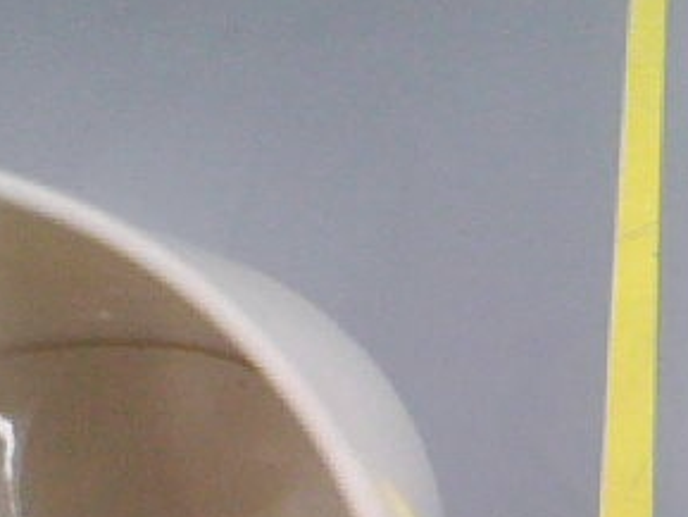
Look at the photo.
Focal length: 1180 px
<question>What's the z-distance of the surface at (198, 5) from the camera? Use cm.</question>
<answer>183.3 centimetres</answer>
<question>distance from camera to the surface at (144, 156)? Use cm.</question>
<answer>162.1 centimetres</answer>
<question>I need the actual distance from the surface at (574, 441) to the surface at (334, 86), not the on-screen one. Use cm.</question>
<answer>66.5 centimetres</answer>
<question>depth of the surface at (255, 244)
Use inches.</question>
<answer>58.9 inches</answer>
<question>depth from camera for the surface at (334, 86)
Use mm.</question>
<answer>1678 millimetres</answer>
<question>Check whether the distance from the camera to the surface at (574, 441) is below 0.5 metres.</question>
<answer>no</answer>
